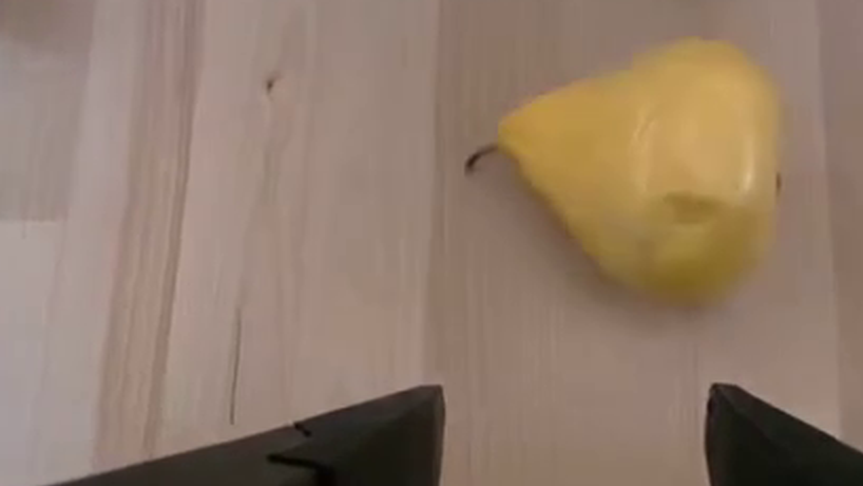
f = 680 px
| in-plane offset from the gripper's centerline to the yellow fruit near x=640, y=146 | 2.9 cm to the right, then 3.3 cm up |
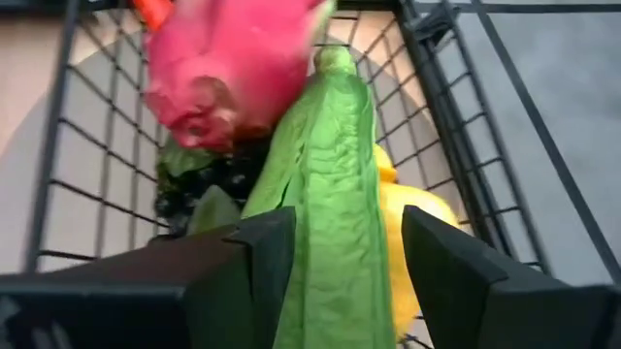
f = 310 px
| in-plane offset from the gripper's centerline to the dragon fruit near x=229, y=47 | 5.4 cm to the left, then 6.1 cm up |
